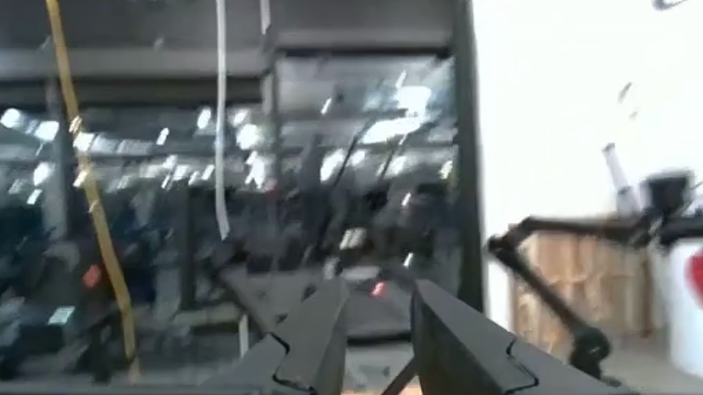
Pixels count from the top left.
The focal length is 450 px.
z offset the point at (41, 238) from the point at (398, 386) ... 7 feet
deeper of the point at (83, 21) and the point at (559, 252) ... The point at (559, 252)
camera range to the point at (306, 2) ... 10 feet
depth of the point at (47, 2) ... 10 feet
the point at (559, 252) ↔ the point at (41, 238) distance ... 13 feet
